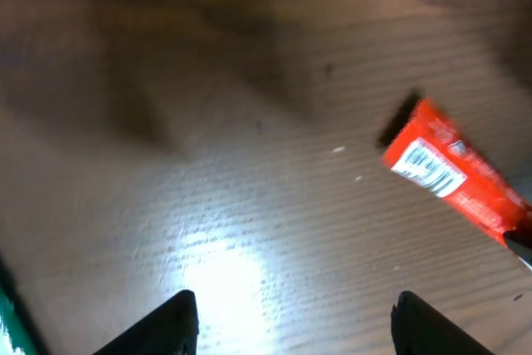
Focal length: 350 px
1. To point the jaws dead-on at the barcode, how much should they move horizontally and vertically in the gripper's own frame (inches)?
Needs 2.4 inches right and 0.5 inches up to point at the barcode.
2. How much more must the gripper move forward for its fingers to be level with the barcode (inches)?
About 3.0 inches.
